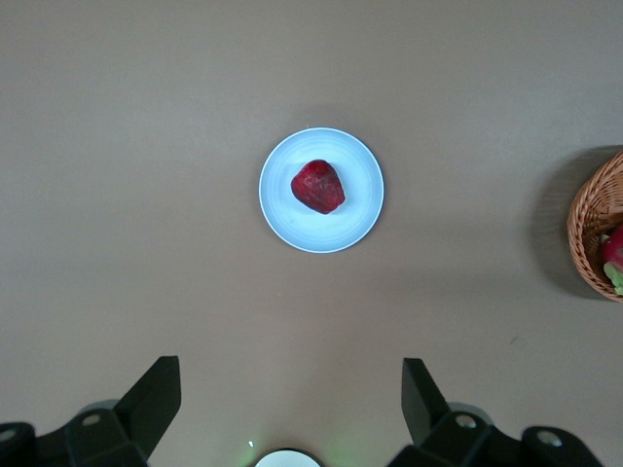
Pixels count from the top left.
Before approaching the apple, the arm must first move 17 millimeters right and 103 millimeters up.
